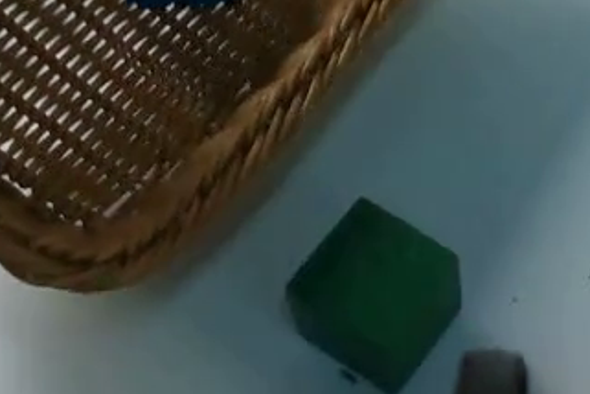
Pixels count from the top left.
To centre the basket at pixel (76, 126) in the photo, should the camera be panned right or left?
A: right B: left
B: left
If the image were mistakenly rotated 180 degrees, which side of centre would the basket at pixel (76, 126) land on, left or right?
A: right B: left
A: right
